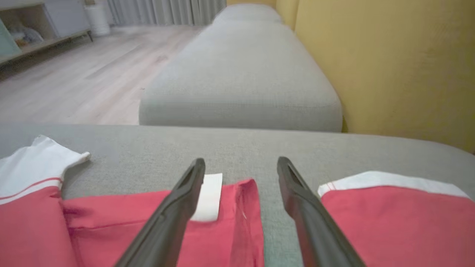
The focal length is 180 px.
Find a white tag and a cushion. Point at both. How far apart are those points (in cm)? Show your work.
White tag: pixel (206, 210), depth ≈ 17.0 cm
Cushion: pixel (245, 81), depth ≈ 48.5 cm
Gap across the image ≈ 24.2 cm
Depth gap = 48.5 − 17.0 = 31.5 cm
Straight-line distance = √(gap across the image² + depth gap²) = √(24.2² + 31.5²) = 39.7 cm
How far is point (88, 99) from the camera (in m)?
1.14
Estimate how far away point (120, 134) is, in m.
0.30
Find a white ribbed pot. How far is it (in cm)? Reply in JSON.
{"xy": [94, 9], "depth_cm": 227.7}
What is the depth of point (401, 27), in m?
0.34
